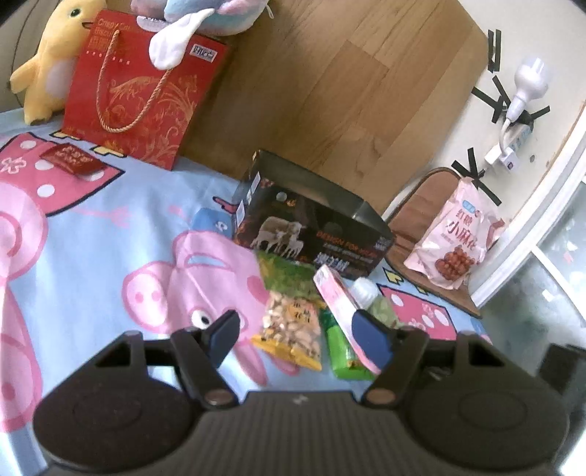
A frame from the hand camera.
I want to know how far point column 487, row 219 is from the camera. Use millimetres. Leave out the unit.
506

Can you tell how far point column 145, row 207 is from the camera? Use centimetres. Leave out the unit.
25.8

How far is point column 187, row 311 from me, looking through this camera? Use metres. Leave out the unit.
0.200

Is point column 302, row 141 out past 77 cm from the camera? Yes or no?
no

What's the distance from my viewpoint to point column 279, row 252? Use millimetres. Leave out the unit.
323

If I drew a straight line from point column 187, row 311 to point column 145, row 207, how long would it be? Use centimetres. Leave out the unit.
13.5

